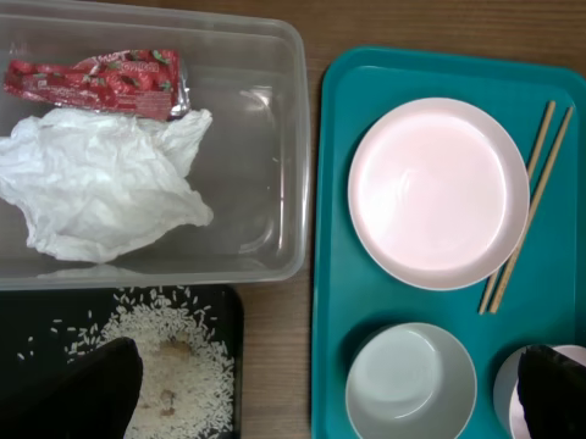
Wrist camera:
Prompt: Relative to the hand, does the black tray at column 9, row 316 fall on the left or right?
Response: Left

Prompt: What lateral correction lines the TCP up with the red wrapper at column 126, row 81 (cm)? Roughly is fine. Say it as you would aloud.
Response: Seventeen centimetres to the left

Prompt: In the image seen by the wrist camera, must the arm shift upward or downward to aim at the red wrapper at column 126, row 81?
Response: Up

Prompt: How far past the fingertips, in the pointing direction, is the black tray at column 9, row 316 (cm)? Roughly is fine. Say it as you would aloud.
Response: Nineteen centimetres

